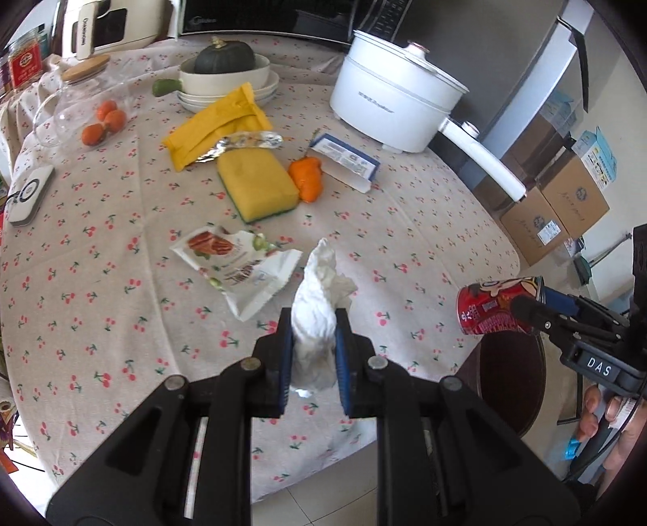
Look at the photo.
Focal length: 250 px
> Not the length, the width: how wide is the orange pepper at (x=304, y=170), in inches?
1.3
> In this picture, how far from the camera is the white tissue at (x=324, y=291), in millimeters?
113
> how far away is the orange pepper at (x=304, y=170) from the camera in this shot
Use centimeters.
25.8
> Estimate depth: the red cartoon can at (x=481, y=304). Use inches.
7.2
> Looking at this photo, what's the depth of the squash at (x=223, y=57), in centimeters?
26.5
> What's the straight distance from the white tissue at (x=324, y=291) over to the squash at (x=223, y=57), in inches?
14.6
